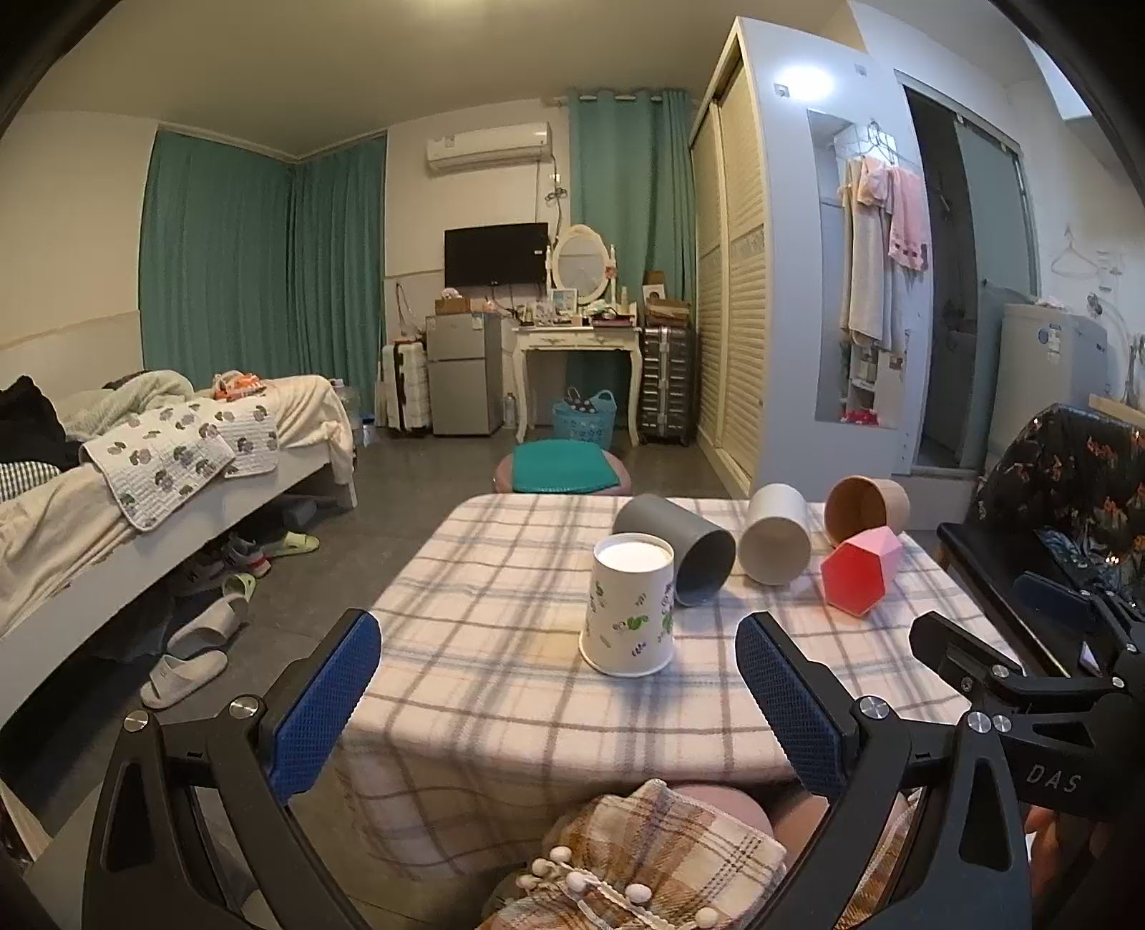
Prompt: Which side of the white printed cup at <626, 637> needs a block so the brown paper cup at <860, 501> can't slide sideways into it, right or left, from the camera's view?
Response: right

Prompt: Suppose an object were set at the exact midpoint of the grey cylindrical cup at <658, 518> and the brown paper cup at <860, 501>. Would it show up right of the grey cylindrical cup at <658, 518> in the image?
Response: yes

